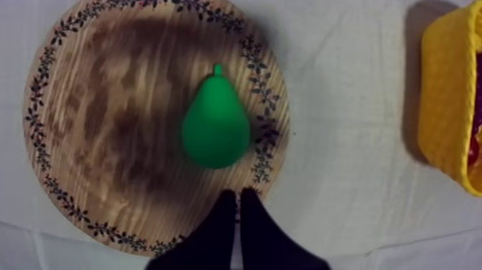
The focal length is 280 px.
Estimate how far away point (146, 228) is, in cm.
28.4
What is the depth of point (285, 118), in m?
0.272
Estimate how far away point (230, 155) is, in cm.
23.3
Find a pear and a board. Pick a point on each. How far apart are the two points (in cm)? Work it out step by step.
Pear: pixel (214, 131), depth: about 22.6 cm
Board: pixel (93, 122), depth: about 26.4 cm
Offset across the image: about 13.8 cm
Depth offset = 26.4 - 22.6 = 3.8 cm
Distance = sqrt(offset across the image^2 + depth offset^2) = sqrt(13.8^2 + 3.8^2) = 14.3 cm
